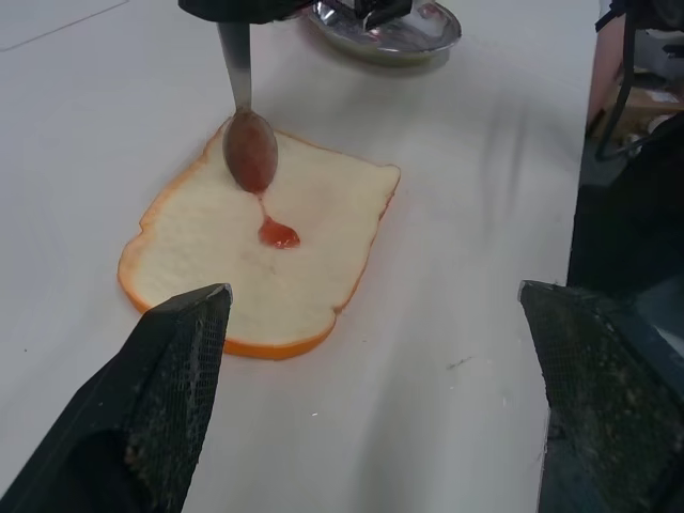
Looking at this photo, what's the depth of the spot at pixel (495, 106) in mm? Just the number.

378

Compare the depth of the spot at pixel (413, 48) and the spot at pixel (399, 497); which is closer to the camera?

spot at pixel (399, 497)

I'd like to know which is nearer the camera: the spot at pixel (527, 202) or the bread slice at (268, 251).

bread slice at (268, 251)

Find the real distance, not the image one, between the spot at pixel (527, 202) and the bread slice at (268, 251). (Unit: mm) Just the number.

191

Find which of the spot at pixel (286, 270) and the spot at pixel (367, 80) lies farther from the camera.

spot at pixel (367, 80)

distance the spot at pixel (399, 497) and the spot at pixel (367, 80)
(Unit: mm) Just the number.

330

